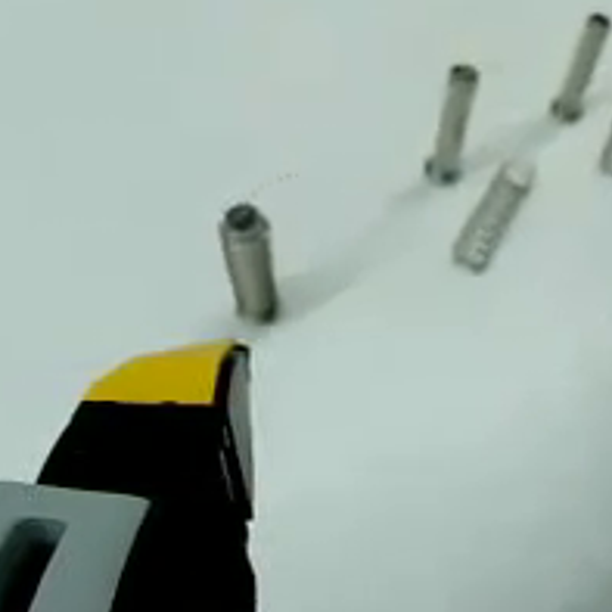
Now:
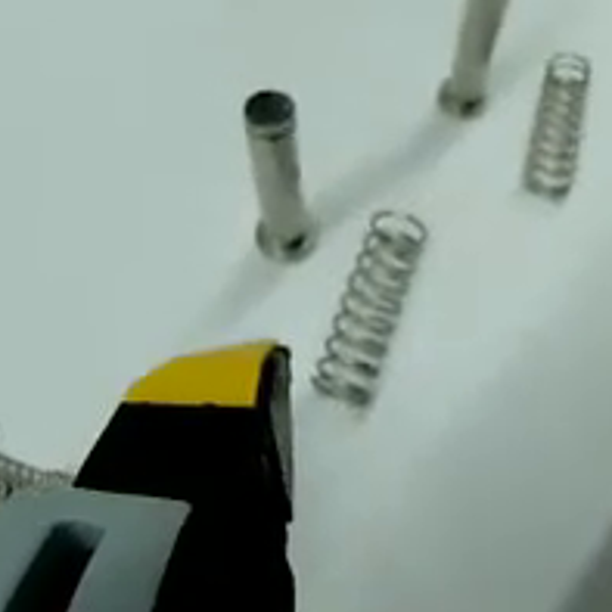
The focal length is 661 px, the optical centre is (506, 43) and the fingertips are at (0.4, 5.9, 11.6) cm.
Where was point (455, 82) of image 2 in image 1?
[561, 99]
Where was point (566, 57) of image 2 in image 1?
out of view
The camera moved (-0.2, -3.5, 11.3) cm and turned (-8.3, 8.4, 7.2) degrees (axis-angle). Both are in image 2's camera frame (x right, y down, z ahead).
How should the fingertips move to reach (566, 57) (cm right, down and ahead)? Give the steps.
In image 1: out of view, so can't triangulate
Depth ~ 23.3 cm
Right of the camera = (x - centre x) * depth / focal length = (566 - 506) * 23.3 / 661 = 2.1 cm
Down from the camera = (y - centre y) * depth / focal length = (57 - 43) * 23.3 / 661 = 0.5 cm
From the fingertips = (right, down, depth) - fingertips = (2.1, 0.5, 23.3) - (0.4, 5.9, 11.6) = (1.7, -5.4, 11.7) cm
Between the fingers? no
